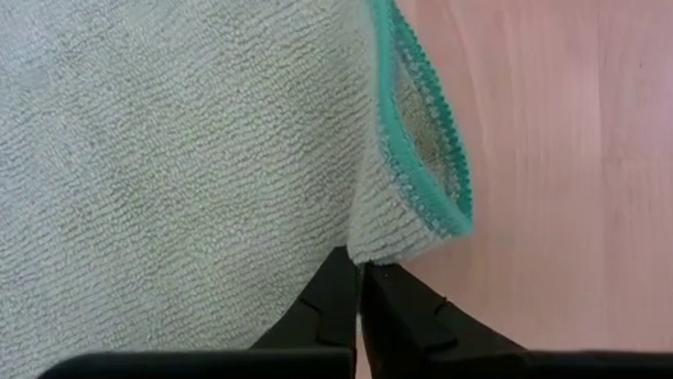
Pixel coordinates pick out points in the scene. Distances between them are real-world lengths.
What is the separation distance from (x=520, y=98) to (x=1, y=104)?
0.143 m

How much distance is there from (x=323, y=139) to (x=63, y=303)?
0.087 metres

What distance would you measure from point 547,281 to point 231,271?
0.277ft

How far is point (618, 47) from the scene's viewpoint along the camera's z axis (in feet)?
0.368

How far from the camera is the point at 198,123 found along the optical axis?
0.113 m

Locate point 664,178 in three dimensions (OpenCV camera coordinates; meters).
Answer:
(0.085, -0.003, 0.111)

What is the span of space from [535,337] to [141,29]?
5.34 inches

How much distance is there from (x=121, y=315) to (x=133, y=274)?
0.039ft

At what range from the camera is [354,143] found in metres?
0.110

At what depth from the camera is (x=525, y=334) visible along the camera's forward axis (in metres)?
0.112

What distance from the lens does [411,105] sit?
0.109 m

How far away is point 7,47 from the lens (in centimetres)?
11.2

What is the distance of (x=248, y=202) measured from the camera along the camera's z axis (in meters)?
0.113

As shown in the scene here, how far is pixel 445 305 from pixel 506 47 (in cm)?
7.5

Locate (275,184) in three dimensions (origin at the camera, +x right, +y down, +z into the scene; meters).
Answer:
(-0.017, -0.001, 0.113)

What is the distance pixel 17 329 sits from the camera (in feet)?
0.365

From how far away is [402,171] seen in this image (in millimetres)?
100

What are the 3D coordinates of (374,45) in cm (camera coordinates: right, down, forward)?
(1.0, -3.8, 10.9)
